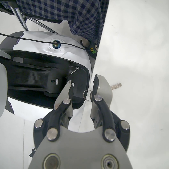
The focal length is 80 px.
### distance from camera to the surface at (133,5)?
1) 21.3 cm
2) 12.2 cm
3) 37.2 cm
2) 12.2 cm

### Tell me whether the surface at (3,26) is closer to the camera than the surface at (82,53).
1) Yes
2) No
2) No

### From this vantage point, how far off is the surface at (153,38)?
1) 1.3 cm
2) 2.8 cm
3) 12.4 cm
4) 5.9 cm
3) 12.4 cm

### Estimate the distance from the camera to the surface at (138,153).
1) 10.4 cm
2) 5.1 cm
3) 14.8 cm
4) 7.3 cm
3) 14.8 cm

